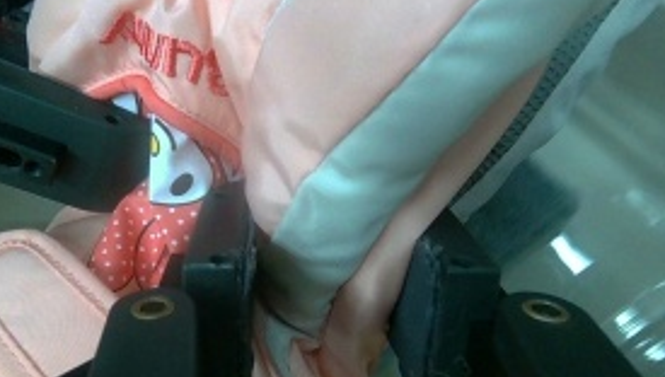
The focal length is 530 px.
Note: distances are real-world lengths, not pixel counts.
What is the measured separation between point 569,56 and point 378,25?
1.44 inches

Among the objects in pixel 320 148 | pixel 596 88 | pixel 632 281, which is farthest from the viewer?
pixel 596 88

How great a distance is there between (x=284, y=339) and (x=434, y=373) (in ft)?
0.087

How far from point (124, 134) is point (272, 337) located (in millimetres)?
49

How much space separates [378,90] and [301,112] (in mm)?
13

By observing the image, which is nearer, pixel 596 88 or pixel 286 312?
pixel 286 312

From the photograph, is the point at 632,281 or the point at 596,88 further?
the point at 596,88

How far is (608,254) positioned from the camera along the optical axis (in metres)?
0.207

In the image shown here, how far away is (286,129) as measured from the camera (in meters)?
0.075

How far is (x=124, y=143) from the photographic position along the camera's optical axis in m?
0.101

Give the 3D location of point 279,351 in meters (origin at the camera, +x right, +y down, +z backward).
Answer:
(-0.009, 0.029, -0.091)

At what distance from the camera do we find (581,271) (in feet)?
0.675

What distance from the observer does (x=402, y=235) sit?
84 millimetres

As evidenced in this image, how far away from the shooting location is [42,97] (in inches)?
3.58

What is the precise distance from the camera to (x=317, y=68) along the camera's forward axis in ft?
0.230

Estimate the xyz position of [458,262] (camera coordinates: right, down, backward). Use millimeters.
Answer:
(17, 10, -75)

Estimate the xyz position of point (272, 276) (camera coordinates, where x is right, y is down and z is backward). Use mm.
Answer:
(-10, 15, -87)

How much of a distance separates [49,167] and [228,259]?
4.9 centimetres

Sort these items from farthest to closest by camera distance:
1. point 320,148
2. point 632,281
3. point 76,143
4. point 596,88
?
point 596,88 > point 632,281 > point 76,143 > point 320,148

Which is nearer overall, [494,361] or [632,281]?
[494,361]

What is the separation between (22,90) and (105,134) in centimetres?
1.6

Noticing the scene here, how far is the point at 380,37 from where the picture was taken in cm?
6.4

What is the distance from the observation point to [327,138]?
0.071m
